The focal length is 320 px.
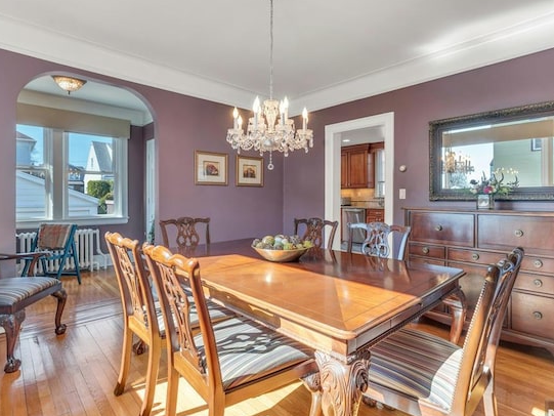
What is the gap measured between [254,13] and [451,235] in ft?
8.13

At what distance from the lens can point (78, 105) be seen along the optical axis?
16.5 ft

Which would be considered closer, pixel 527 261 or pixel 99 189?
pixel 527 261

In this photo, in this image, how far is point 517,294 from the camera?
240cm

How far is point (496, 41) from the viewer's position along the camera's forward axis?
2.86m

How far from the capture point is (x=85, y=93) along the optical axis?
4.76 meters

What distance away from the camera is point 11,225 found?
291cm

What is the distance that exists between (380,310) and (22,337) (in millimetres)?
3063

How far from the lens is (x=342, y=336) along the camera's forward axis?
103cm

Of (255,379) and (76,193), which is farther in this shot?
(76,193)

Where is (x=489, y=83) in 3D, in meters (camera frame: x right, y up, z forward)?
(1.99, 1.16, 2.94)

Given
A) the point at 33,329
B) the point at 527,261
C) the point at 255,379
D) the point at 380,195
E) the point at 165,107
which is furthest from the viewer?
the point at 380,195

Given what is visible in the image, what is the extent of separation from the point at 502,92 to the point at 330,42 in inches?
64.6

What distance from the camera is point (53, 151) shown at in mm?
4876

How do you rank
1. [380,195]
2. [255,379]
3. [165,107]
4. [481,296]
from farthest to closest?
1. [380,195]
2. [165,107]
3. [255,379]
4. [481,296]

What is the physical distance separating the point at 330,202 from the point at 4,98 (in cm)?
358

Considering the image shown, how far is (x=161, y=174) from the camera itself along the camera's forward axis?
12.3 feet

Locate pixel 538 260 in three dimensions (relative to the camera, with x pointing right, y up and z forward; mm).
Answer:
(1926, -389, 2311)

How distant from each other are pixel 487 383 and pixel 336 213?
10.1ft

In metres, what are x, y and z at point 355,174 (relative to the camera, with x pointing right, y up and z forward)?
(1.95, 0.82, 7.84)

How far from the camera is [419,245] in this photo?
293 cm

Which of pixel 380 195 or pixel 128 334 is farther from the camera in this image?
pixel 380 195

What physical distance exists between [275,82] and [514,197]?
2931 millimetres
